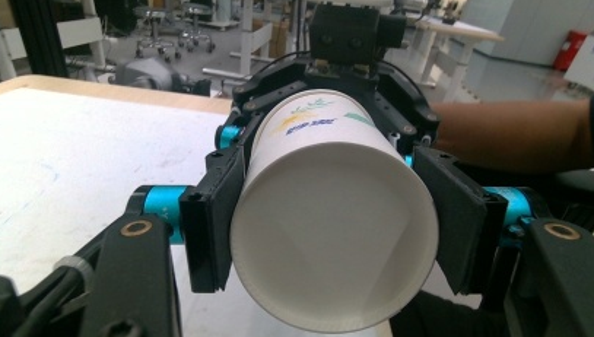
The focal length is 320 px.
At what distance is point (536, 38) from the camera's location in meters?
4.240

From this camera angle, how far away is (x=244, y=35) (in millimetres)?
2489

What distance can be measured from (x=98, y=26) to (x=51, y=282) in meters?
2.825

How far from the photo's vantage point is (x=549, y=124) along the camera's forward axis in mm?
312

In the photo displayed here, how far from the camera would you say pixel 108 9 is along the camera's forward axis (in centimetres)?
322.5

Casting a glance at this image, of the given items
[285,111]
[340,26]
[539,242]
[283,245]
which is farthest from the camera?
[340,26]

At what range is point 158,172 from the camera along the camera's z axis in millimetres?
346

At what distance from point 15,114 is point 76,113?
0.066 m

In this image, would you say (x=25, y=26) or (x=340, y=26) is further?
(x=25, y=26)

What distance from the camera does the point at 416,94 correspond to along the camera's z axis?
0.651ft

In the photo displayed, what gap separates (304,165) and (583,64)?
4421 mm

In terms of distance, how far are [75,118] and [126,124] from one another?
66 mm

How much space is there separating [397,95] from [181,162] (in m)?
0.263

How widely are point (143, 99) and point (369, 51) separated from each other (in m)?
0.453

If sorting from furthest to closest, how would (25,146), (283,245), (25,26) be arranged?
(25,26), (25,146), (283,245)

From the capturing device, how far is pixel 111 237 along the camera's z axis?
64 mm

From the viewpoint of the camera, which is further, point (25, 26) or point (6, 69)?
point (6, 69)

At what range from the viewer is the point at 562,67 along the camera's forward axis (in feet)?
14.062

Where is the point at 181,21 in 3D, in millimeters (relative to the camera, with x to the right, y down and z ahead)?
(-1367, -1750, 3735)

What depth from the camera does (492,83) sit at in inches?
139.59

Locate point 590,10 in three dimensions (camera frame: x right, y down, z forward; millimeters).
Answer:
(3765, -2024, 4007)

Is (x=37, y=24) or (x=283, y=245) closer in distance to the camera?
(x=283, y=245)

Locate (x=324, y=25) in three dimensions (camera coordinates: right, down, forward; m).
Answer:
(0.017, -0.085, 0.188)
